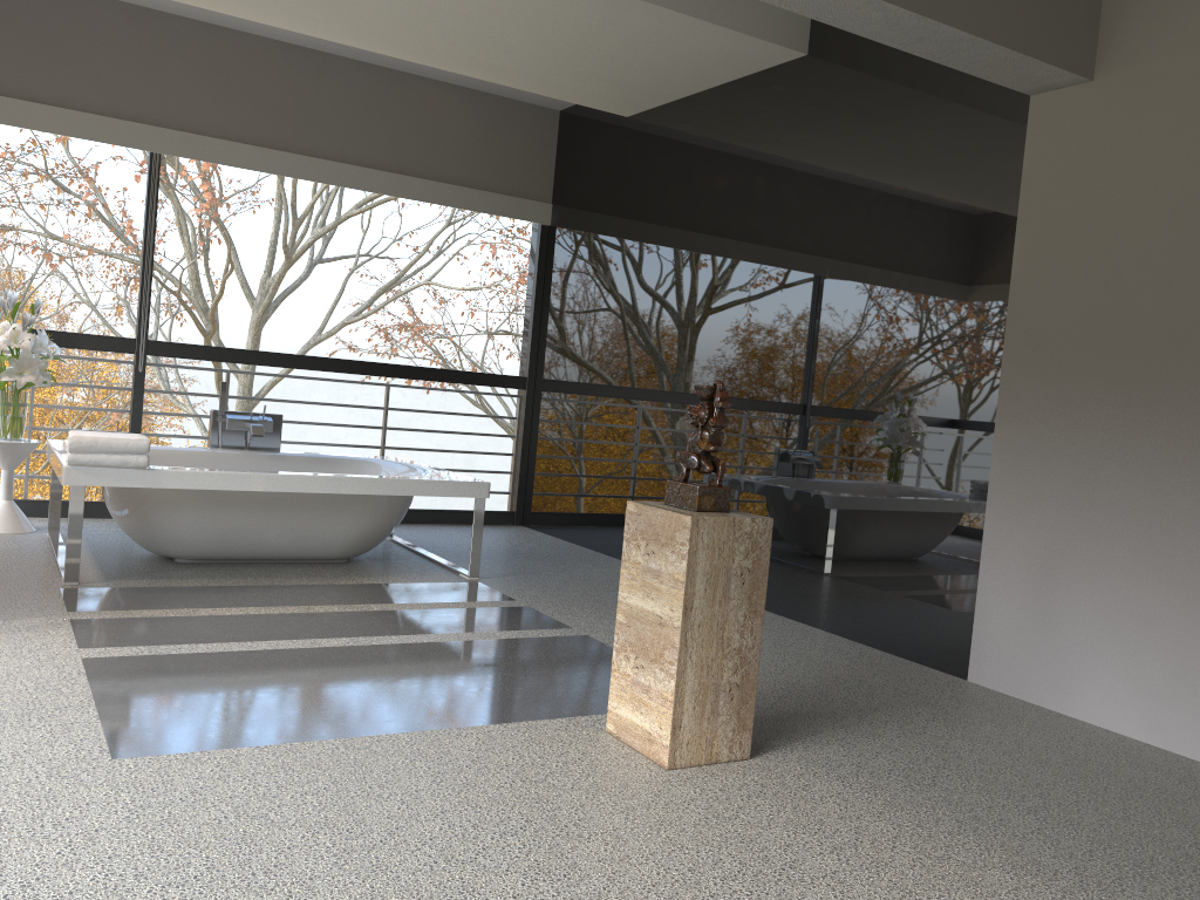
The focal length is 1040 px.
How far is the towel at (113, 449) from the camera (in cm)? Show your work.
Endpoints: (66, 447), (148, 451)
Real span ≈ 36.1 cm
Span in pixels = √((148 - 66)² + (451 - 447)²) = 82 px
Depth = focal length · real span / span in pixels = 1040 · 36.1 / 82 = 457.9 cm
